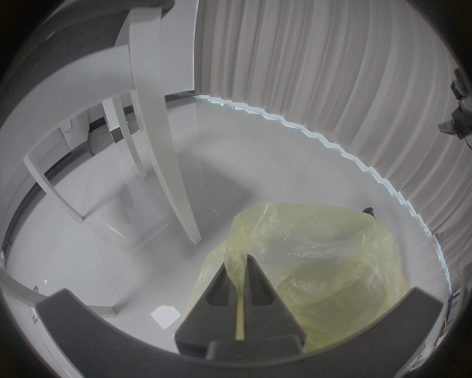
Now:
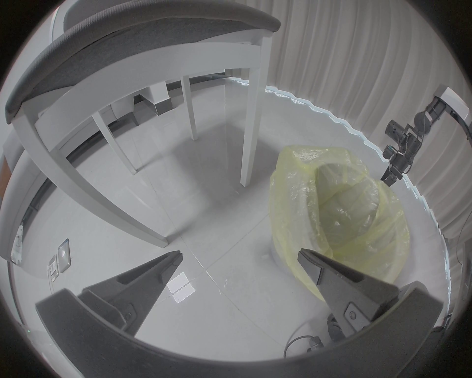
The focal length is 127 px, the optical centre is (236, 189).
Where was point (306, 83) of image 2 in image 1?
[277, 97]
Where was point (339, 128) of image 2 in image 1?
[315, 143]
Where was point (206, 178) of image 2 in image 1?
[150, 233]
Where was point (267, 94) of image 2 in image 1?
[237, 112]
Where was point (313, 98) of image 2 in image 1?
[285, 112]
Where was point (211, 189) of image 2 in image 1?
[156, 248]
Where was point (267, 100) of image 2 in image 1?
[236, 119]
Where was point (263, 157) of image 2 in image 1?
[222, 196]
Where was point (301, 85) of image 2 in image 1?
[272, 100]
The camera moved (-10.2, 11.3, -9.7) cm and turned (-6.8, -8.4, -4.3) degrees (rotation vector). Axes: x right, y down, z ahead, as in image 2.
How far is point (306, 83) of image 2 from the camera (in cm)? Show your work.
Match in image 1: (277, 97)
Lens distortion: too large to triangulate
Estimated depth ~ 91.2 cm
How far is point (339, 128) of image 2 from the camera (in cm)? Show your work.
Match in image 1: (315, 143)
Lens distortion: too large to triangulate
Estimated depth ~ 83.4 cm
